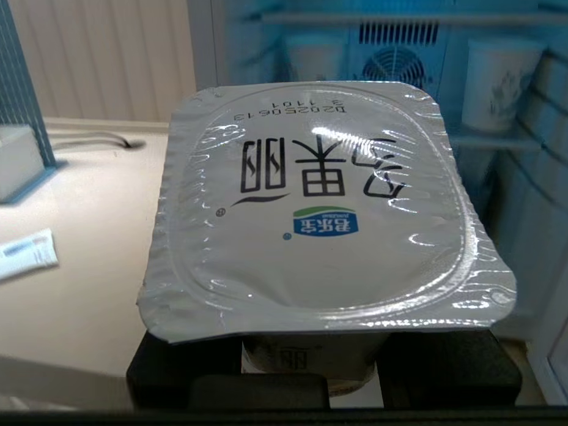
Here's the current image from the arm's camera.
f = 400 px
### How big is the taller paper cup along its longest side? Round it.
4 in

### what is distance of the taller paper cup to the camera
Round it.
16 in

